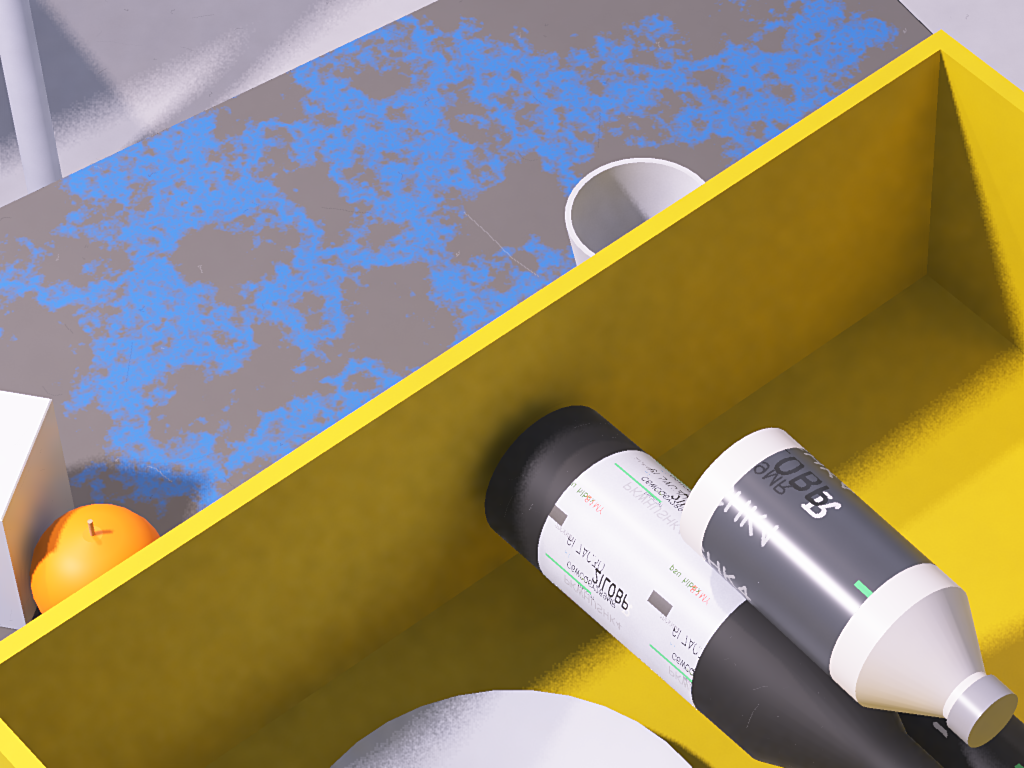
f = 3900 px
the bottle at [843, 585] z distance from camera (metres)	1.69
straight-line distance the bottle at [843, 585] to the spot at pixel [639, 703] (metres)	0.21
3D dist the spot at pixel [779, 275] to the spot at pixel [783, 361] (metres)	0.07
lens-to-spot at pixel [783, 361] distance (metres)	2.00
distance from camera to the spot at pixel [17, 253] (metres)	2.08
estimated depth of the spot at pixel [639, 703] (metres)	1.88
closer: the spot at pixel [381, 155] or the spot at pixel [181, 588]	spot at pixel [181, 588]
